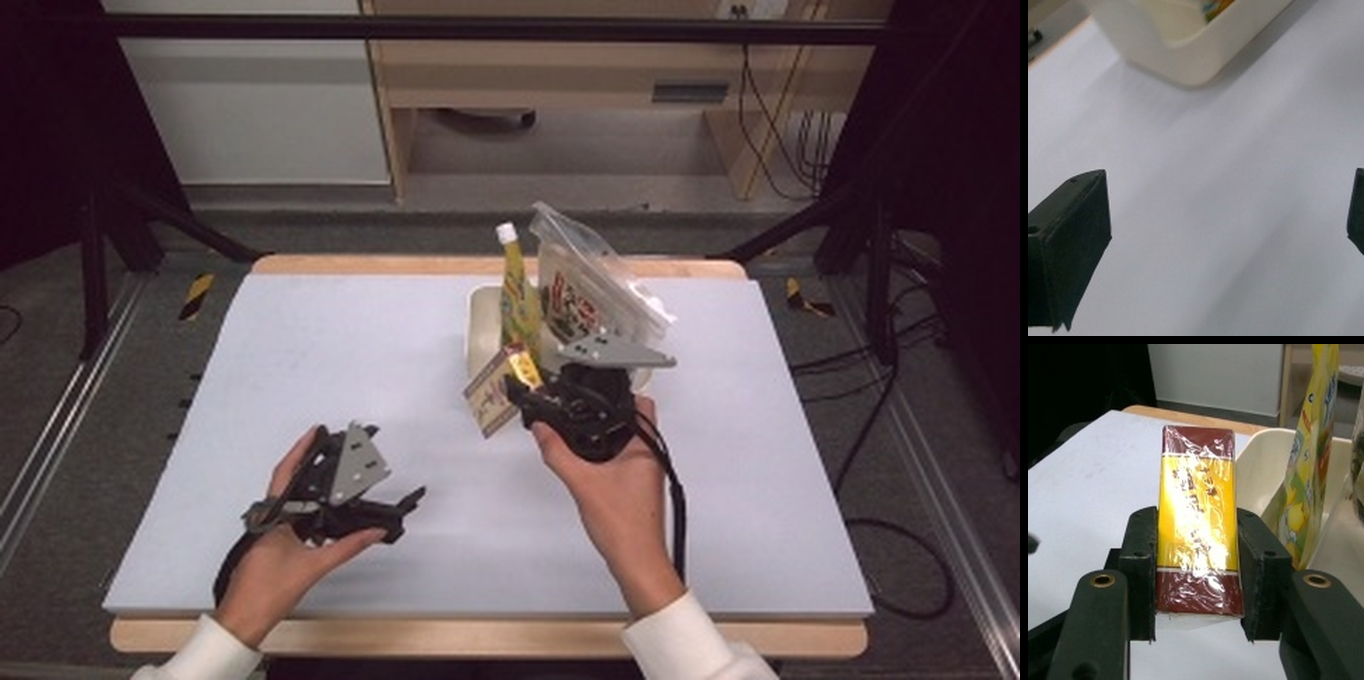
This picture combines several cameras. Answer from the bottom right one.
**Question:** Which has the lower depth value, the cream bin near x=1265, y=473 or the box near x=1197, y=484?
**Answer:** box

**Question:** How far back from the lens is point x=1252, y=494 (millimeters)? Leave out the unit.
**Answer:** 343

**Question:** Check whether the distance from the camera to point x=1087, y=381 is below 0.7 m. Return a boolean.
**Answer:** false

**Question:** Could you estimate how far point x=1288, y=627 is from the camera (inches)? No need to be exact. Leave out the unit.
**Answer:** 3

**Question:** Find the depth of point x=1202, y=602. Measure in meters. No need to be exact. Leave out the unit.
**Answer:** 0.08

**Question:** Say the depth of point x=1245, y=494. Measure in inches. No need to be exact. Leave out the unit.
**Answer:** 13

